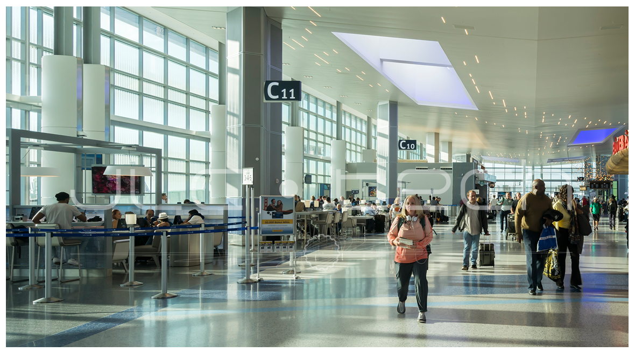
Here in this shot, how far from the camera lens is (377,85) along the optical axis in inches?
872

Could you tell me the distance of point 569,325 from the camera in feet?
15.7

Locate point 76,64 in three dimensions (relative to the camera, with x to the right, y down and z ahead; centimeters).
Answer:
(-658, -303, 1327)

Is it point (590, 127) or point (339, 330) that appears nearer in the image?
point (339, 330)

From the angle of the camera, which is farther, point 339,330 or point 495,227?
point 495,227

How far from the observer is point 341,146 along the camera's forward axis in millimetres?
33188

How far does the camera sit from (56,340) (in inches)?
172

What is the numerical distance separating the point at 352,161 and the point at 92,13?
24.9 m

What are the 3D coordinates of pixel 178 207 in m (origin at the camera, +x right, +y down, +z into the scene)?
(-3.19, 0.72, 11.16)

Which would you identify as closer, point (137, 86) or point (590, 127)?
point (137, 86)

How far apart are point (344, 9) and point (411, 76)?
1122 centimetres

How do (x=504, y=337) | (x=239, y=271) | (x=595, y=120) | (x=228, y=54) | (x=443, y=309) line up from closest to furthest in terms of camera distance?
(x=504, y=337) → (x=443, y=309) → (x=239, y=271) → (x=228, y=54) → (x=595, y=120)

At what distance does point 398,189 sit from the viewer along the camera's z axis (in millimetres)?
27188

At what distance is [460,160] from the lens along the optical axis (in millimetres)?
47875

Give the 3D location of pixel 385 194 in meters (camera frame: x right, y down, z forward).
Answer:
(3.63, 1.00, 26.12)

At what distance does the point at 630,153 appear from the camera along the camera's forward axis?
4844mm

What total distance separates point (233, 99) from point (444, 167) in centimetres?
1949

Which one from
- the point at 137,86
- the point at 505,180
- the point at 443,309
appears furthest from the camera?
the point at 505,180

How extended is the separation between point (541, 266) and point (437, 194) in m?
23.2

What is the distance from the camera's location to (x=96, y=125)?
14.6 metres

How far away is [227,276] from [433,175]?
22.9 metres

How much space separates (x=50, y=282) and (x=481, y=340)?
528cm

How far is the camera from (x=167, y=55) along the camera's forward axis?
20531 mm
